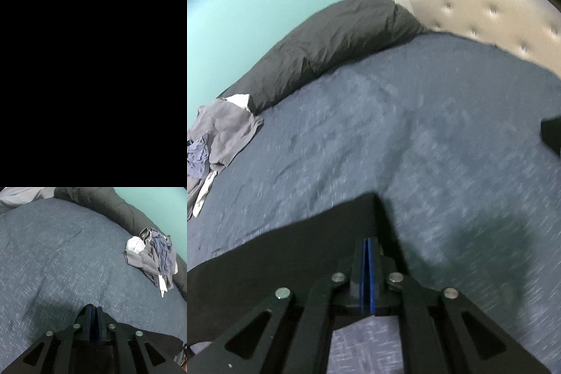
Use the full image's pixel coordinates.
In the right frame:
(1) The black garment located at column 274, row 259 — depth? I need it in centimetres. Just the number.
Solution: 16.9
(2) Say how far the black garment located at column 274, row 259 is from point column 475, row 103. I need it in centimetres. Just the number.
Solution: 35.7
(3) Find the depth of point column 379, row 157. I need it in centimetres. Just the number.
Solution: 21.9
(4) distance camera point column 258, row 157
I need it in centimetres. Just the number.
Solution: 34.6
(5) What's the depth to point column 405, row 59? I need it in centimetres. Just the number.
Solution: 39.7
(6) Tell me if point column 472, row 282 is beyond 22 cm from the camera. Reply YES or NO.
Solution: NO
